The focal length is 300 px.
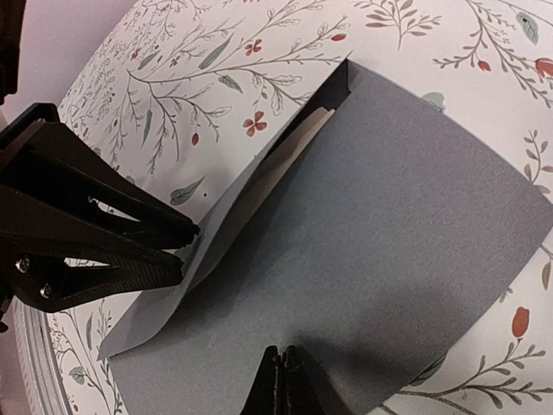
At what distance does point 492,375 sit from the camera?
0.213 feet

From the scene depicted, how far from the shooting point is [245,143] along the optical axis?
0.469ft

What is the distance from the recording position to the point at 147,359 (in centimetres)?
13.3

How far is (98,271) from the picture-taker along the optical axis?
0.355 feet

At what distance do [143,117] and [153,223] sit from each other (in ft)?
0.473

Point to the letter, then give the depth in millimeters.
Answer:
(289, 151), 124 millimeters

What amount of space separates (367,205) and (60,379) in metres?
0.283

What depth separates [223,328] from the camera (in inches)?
4.51

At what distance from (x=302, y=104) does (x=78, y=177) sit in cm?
10.2

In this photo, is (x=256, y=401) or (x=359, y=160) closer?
(x=256, y=401)

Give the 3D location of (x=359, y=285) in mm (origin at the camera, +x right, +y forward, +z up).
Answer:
(28, 94, -27)

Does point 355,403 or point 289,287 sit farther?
point 289,287

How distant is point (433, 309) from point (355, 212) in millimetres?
43

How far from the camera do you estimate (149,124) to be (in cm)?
19.9

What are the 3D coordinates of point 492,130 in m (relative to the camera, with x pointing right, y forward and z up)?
(0.080, 0.087, 0.028)

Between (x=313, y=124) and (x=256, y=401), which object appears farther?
(x=313, y=124)

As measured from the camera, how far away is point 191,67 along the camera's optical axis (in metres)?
0.196

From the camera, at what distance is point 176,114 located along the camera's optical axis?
0.604ft
